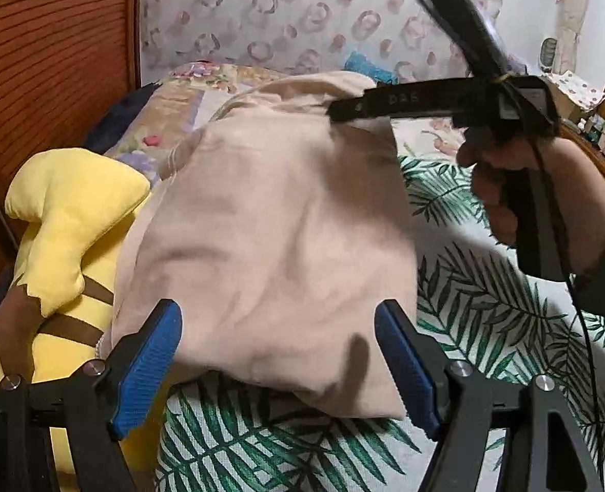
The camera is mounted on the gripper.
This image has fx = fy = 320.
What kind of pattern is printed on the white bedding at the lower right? It has a pattern of green, palm-like leaves.
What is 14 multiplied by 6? 84
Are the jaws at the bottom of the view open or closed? Open
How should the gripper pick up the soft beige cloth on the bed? Pinch a fold or edge of the fabric gently and lift slowly so it doesn't slip or snag.
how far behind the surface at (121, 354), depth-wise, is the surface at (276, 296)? ~7.6 cm.
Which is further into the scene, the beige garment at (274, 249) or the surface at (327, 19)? The surface at (327, 19).
